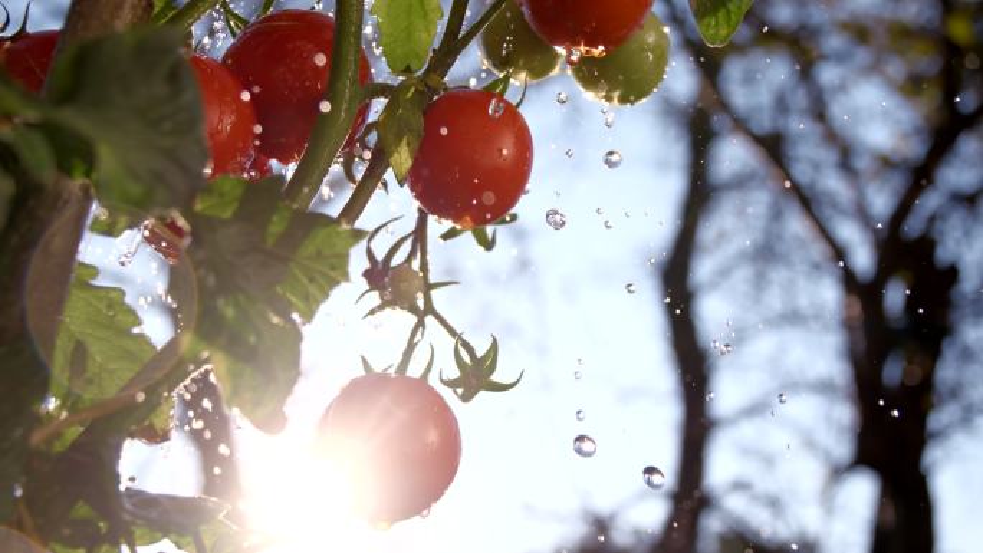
**The tomato calyx located at (x=476, y=371) — depth? Tell me briefly.**
43.8cm or so.

**Using depth, how far is the tomato calyx located at (x=476, y=371) from the green unripe tomato located at (x=627, y=66)? Tell me briefly.**
Just about 8.8cm.

**How far back is the green unripe tomato located at (x=627, y=66) relative to the red tomato located at (x=288, y=76), as seen by the camera? Tell me briefly.**
Approximately 5.6cm.

